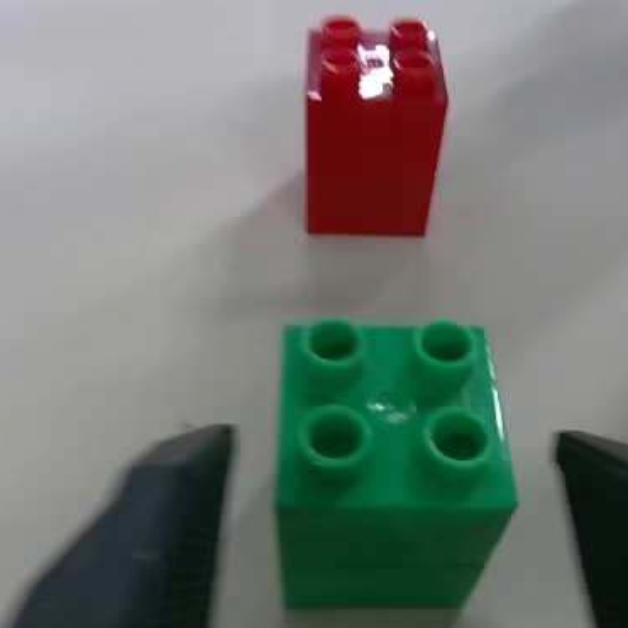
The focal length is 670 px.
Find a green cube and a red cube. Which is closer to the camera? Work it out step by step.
Green cube: pixel (395, 459), depth ≈ 9.1 cm
Red cube: pixel (374, 127), depth ≈ 15.9 cm
Compare the depths: 9.1 < 15.9
Closer: green cube
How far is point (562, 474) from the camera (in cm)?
10.1
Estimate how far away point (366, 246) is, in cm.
18.1
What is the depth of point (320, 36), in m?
0.16
